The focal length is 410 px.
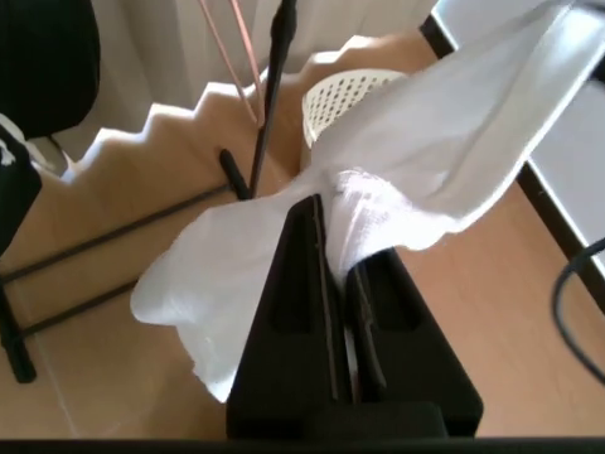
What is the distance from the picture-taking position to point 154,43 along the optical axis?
1031mm

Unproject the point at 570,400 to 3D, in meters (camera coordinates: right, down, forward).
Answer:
(0.859, 0.557, 1.326)

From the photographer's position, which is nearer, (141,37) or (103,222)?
(141,37)

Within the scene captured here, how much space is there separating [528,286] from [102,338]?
1.364 m

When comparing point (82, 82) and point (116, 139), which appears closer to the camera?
point (82, 82)

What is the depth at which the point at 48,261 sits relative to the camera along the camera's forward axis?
1.149 meters

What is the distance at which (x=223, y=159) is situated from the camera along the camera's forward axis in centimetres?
131.8

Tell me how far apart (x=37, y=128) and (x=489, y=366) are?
1349 mm

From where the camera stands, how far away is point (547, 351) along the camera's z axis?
136.3 cm

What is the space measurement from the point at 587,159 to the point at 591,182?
0.075 m

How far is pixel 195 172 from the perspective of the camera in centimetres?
131.4

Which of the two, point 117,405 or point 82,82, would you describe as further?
point 117,405

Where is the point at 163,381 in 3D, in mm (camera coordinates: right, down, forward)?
(-386, 426, 1133)

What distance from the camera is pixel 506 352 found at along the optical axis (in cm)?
133.6

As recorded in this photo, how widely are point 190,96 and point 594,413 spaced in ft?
5.303

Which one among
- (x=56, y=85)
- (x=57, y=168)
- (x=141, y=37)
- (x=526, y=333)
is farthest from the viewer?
(x=526, y=333)

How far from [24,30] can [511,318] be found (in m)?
1.458

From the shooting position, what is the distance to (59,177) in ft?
4.030

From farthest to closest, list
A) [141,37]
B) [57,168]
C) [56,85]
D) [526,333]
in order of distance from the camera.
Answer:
[526,333] > [57,168] > [141,37] > [56,85]

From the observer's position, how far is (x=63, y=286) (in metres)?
1.148

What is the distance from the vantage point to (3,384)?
105.7cm

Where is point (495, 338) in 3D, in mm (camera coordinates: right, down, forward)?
(626, 362, 1344)

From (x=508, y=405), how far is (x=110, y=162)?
145.2 cm
